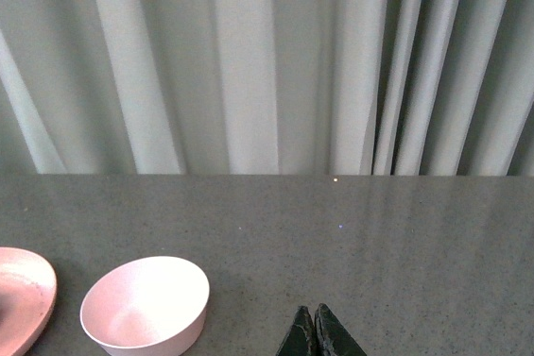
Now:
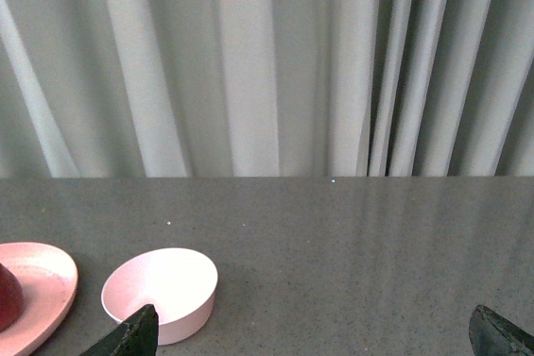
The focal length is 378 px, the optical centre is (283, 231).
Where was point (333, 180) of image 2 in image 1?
[335, 179]
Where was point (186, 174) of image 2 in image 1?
[179, 170]
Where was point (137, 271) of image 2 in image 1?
[122, 283]
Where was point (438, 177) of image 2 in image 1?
[447, 176]
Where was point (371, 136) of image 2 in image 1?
[377, 133]
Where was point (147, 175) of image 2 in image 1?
[138, 171]
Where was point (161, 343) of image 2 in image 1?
out of view
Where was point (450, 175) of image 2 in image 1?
[459, 174]
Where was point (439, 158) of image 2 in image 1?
[448, 156]
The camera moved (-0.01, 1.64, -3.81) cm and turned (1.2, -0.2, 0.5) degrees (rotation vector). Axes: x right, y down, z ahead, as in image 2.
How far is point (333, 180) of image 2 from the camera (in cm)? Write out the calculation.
Match in image 1: (335, 179)
Lens distortion: small
Without the rotation = (335, 179) rotated by (-1.2, 0.2, -0.5) degrees = (336, 187)
Disparity in y = 187 - 180 = 7 px, too small to triangulate
Depth by eye ≈ 71.3 cm
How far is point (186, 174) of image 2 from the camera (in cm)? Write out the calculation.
Match in image 1: (179, 170)
Lens distortion: small
Without the rotation = (179, 170) rotated by (-1.2, 0.2, -0.5) degrees = (180, 179)
Disparity in x = 180 - 186 = -6 px, too small to triangulate
Depth by eye ≈ 73.2 cm
